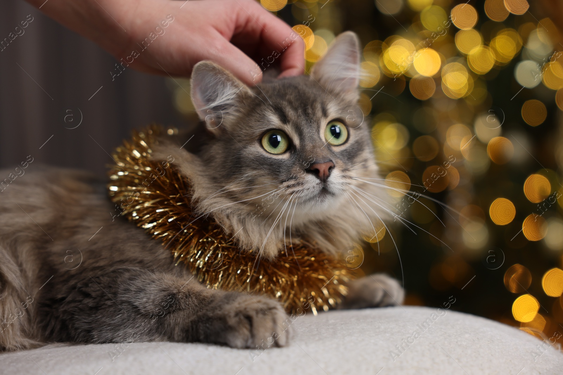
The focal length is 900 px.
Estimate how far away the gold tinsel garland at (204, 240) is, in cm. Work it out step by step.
Endpoints: (118, 146), (325, 310)
Physical span ~ 15.9 cm
Span in the image = sqrt((325 - 118)**2 + (310 - 146)**2) = 264 px
Distance = focal length * physical span / span in the image = 900 * 15.9 / 264 = 54.2 cm
